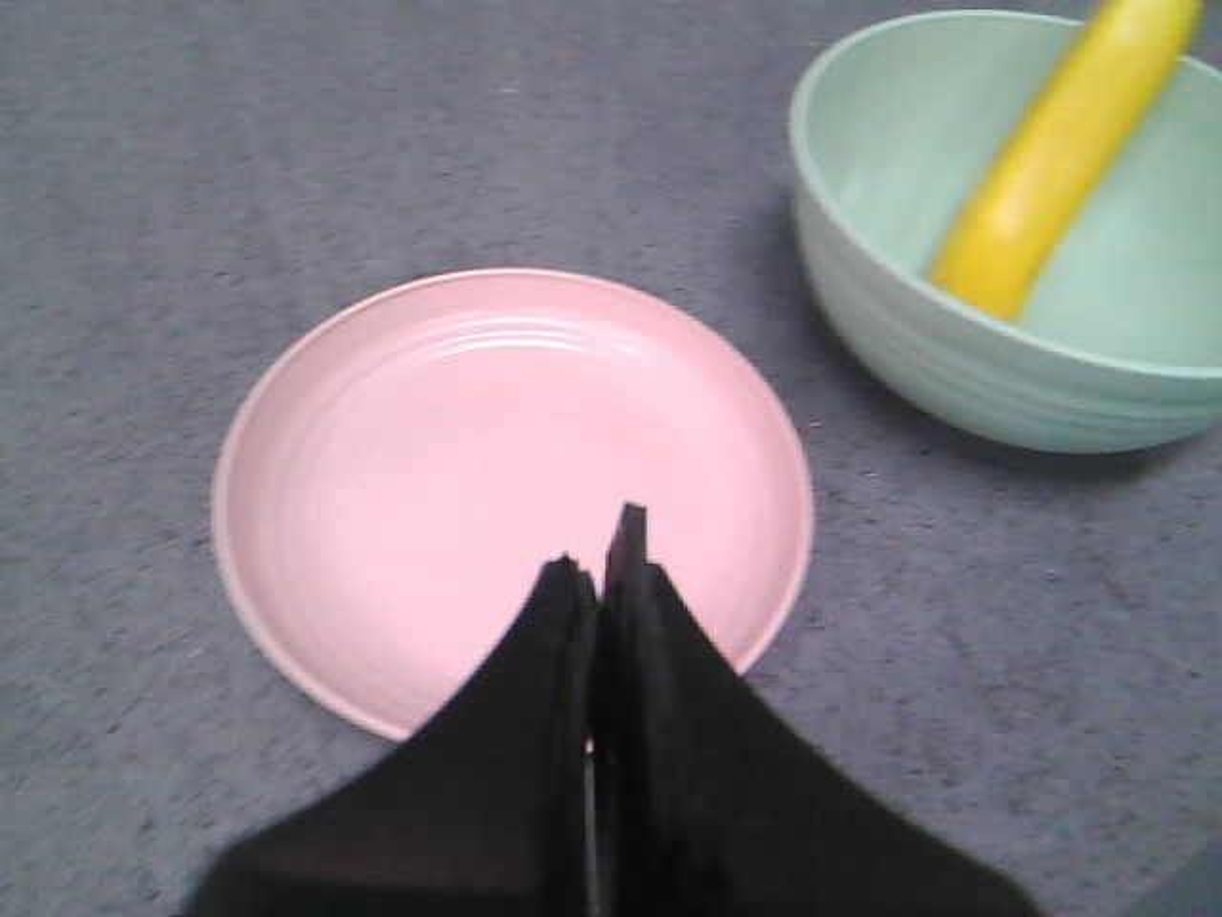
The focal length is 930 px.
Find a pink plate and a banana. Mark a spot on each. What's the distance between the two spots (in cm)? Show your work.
Pink plate: at (461, 430), depth ~ 35.2 cm
Banana: at (1117, 62), depth ~ 35.2 cm
Gap across the image ~ 28.1 cm
Depth gap = 35.2 - 35.2 = 0.0 cm
Straight-line distance = sqrt(gap across the image**2 + depth gap**2) = sqrt(28.1**2 + 0.0**2) = 28.1 cm
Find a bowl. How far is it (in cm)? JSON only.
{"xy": [884, 94], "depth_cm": 38.7}
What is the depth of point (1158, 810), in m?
0.283
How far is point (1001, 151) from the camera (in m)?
0.372
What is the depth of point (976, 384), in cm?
29.5
